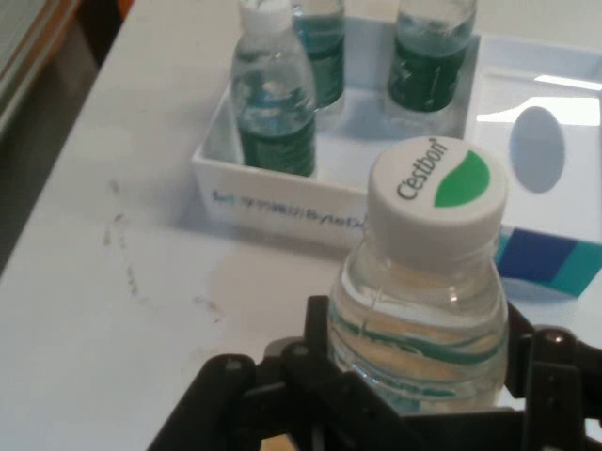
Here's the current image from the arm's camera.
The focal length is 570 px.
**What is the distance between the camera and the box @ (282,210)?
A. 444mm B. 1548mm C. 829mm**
A

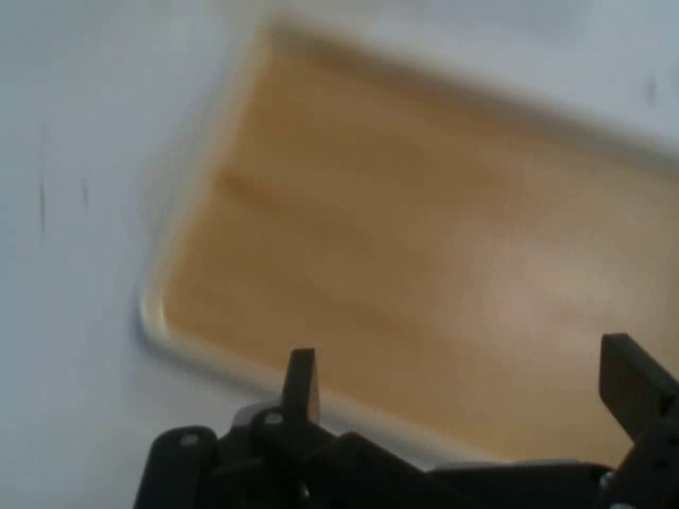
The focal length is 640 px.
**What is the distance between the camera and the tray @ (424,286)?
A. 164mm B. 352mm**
B

